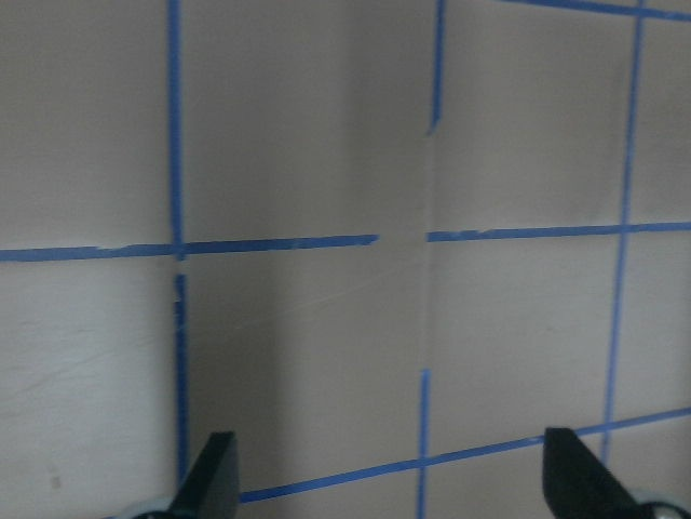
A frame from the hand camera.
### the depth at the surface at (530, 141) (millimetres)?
The camera is 530 millimeters from the surface at (530, 141).

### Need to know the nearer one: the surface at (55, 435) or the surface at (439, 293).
the surface at (55, 435)

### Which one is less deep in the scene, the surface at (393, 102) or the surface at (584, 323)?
Closer: the surface at (393, 102)

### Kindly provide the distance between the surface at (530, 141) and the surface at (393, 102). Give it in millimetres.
Straight line: 160 millimeters.

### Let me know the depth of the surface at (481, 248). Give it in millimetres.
I'd estimate 526 millimeters.

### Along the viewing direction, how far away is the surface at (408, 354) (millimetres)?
It's 514 millimeters away.

